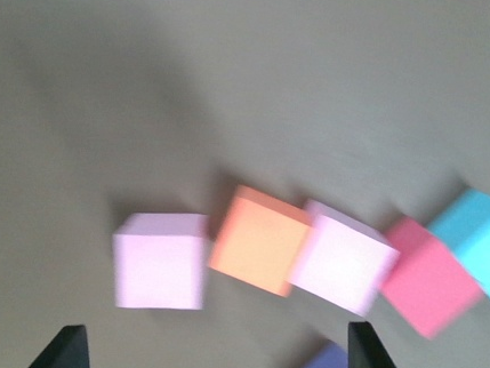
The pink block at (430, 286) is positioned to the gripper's right.
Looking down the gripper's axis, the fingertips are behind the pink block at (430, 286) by 6.8in.
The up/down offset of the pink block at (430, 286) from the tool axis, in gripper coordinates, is 2.1in down.
